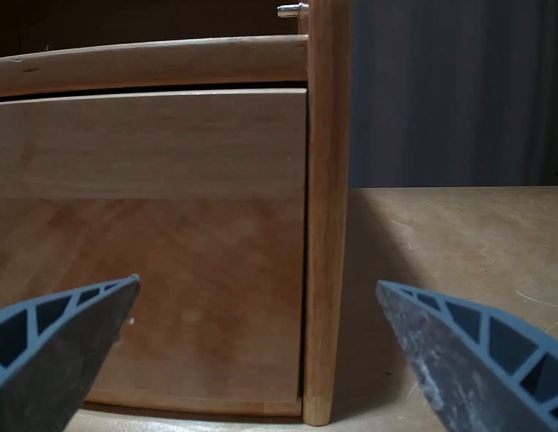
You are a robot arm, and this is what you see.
By what amount is the point at 267,184 deeper than the point at 80,380? I need it in cm. Answer: approximately 4.7cm
Estimate how far the point at 157,24 lies from the point at 306,416 in the physical scene. I need it in cm. Answer: approximately 35.9cm
Depth reading at the point at 157,24? I need it in cm. Answer: approximately 33.1cm
So how far is the point at 267,184 from the point at 152,216? I need it in cm. Answer: approximately 4.5cm
Is the gap between the camera and the point at 152,216 smaller than 6cm? Answer: no
From the point at 200,188, how far is the point at 80,380? I need it in cm. Answer: approximately 7.0cm
